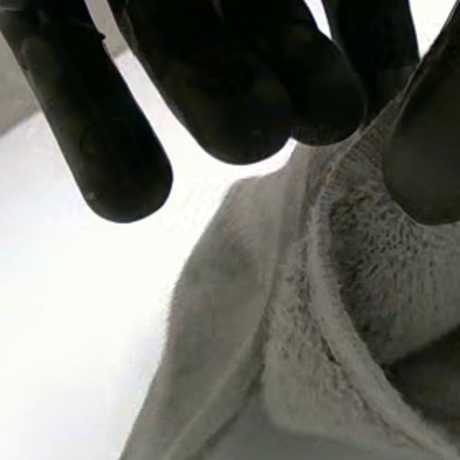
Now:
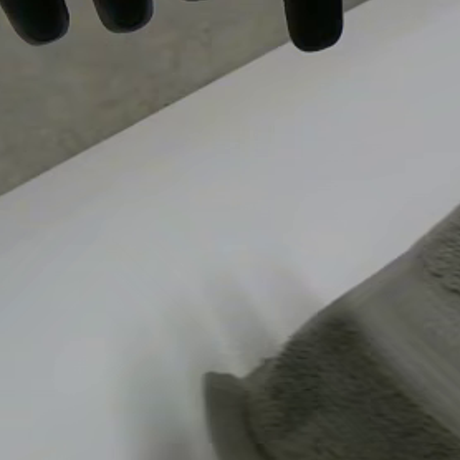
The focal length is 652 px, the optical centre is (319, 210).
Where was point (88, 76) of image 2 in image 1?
out of view
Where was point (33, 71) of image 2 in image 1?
out of view
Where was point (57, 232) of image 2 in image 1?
out of view
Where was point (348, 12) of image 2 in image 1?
out of view
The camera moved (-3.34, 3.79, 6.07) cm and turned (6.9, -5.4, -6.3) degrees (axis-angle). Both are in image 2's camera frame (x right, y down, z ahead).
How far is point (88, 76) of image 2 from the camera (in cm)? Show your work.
Same point in image 1: out of view, so can't triangulate
Estimated depth ≈ 63.7 cm
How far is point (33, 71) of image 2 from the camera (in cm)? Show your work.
Same point in image 1: out of view, so can't triangulate
Estimated depth ≈ 61.7 cm
